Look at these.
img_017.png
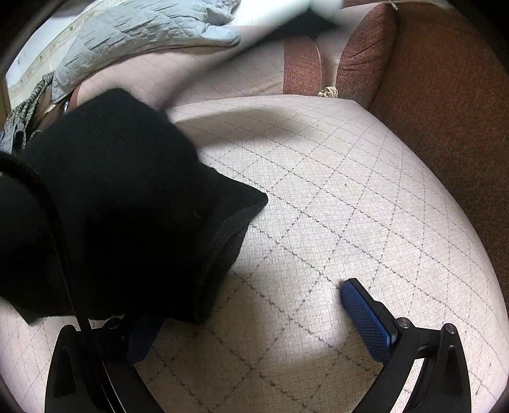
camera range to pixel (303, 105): 336 mm
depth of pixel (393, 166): 215 mm
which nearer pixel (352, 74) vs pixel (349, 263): pixel (349, 263)
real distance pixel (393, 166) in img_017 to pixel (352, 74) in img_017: 401 mm
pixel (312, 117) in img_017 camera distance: 296 mm
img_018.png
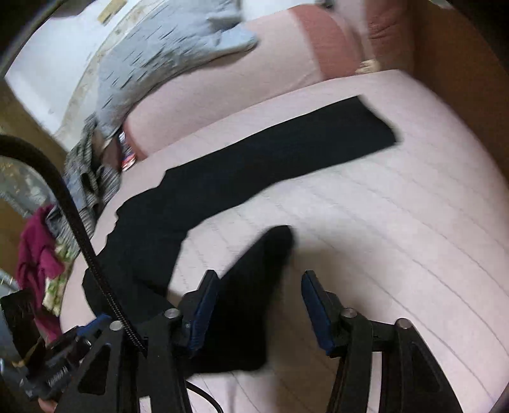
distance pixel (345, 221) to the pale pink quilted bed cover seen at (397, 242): 56 mm
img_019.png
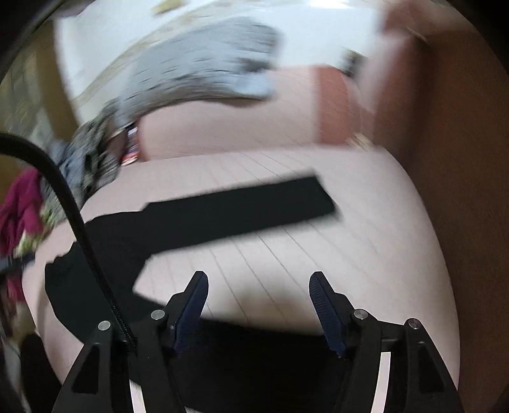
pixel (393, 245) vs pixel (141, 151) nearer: pixel (393, 245)
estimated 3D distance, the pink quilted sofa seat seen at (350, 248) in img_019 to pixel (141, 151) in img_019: 796 mm
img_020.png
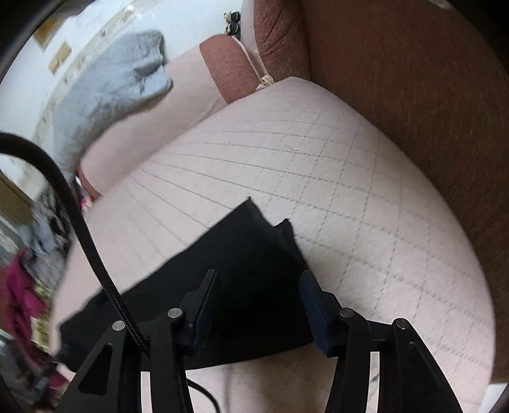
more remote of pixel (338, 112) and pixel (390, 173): pixel (338, 112)
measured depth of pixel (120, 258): 318 mm
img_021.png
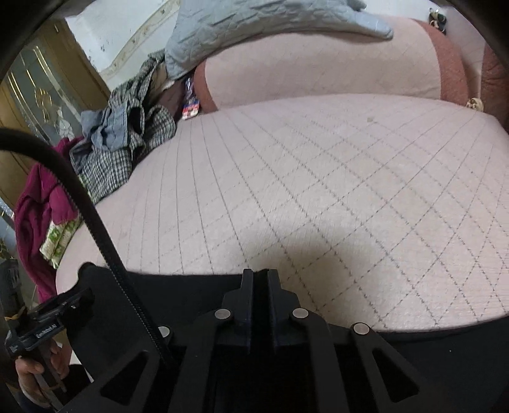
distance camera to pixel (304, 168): 214 mm
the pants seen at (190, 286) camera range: 160 mm
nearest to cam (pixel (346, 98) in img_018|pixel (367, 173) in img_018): pixel (367, 173) in img_018
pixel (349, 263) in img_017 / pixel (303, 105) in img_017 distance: 341 mm
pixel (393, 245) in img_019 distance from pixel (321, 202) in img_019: 137 mm
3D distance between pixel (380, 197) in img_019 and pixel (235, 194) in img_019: 270 mm
